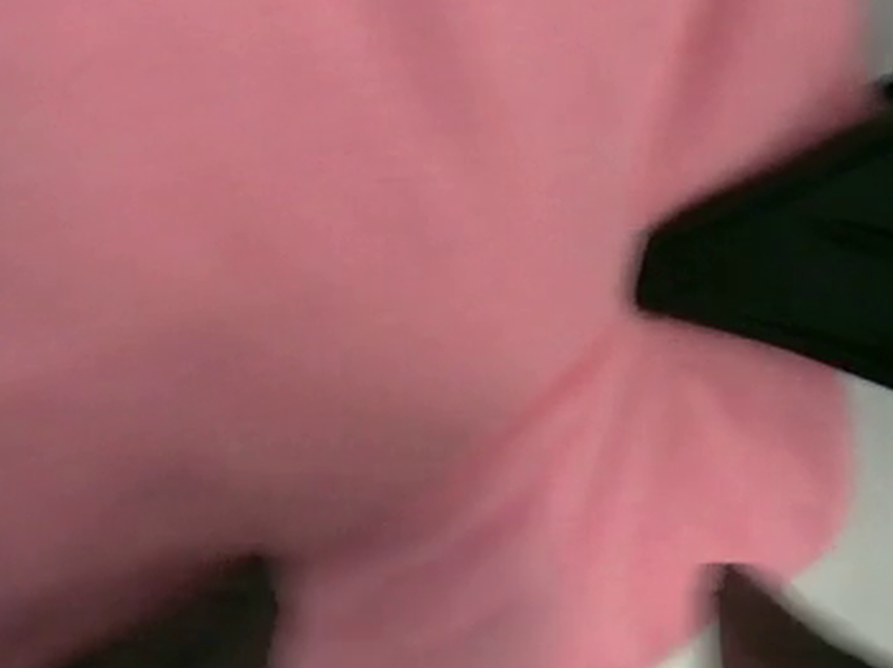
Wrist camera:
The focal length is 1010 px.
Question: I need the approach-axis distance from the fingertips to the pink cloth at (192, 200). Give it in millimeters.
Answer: 37 mm

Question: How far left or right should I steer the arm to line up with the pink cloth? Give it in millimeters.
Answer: Left 42 mm

